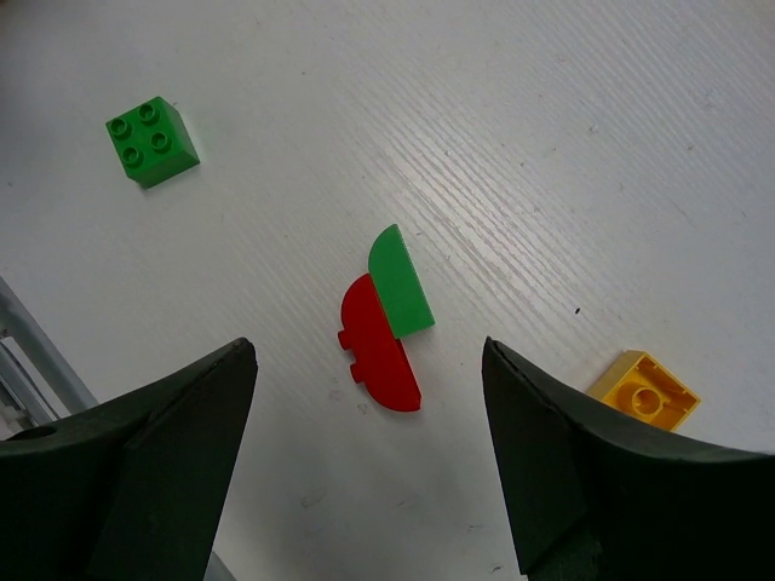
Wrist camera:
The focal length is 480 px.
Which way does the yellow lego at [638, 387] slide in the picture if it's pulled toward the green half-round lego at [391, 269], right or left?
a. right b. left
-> b. left
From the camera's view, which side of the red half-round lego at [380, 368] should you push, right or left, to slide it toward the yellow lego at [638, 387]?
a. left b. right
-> a. left
